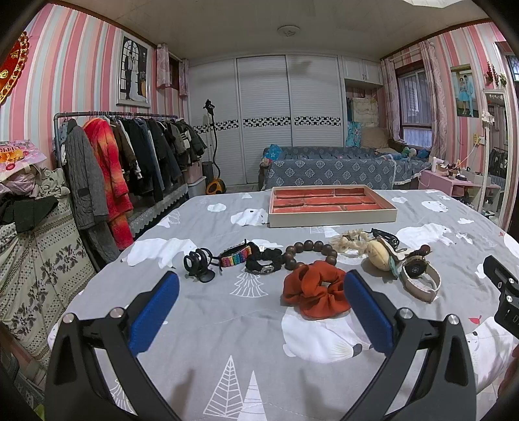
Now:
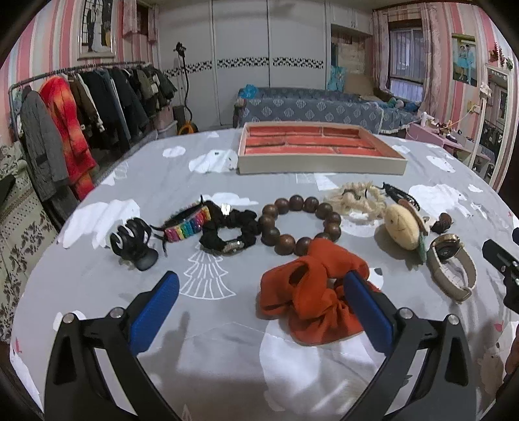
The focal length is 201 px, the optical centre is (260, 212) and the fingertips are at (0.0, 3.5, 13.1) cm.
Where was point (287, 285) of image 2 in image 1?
[298, 280]
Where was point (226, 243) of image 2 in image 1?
[262, 266]
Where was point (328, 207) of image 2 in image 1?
[329, 246]
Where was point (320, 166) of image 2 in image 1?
[328, 221]
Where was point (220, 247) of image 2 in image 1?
[259, 268]
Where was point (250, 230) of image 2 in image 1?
[278, 260]
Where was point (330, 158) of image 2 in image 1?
[337, 214]
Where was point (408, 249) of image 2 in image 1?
[384, 270]
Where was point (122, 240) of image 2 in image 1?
[192, 261]
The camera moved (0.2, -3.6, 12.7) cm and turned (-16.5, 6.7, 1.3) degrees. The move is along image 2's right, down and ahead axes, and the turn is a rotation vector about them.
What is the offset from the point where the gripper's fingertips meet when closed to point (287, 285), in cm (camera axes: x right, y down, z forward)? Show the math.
Same point in image 1: (298, 280)
Lens distortion: small
With the camera's turn undone = (298, 280) rotated by (16.5, -6.7, -1.3) degrees = (273, 219)
Parallax in y = 219 - 285 = -66 px
Pixels from centre = 219 - 212 = 7 px
Depth = (focal length * move down - pixels from centre * move ahead) / parallax = (201 * (-3.6) - 7 * 12.7) / (-66) = (-723.6 - 88.9) / (-66) = -812.5 / (-66) = 12.3 cm
Right of the camera ~ 1.8 cm
Down from the camera ~ 4.8 cm
From the fingertips = (right, down, depth) - fingertips = (1.8, 4.8, 12.3) - (0.0, 3.5, 13.1) = (1.8, 1.3, -0.8) cm
Between the fingers? maybe
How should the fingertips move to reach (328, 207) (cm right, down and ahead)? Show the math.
Same point in image 1: (329, 246)
Lens distortion: too large to triangulate
Depth by eye ~ 23.4 cm
Right of the camera ~ 8.4 cm
Down from the camera ~ -0.7 cm
From the fingertips = (right, down, depth) - fingertips = (8.4, -0.7, 23.4) - (0.0, 3.5, 13.1) = (8.4, -4.2, 10.3) cm
Between the fingers? no
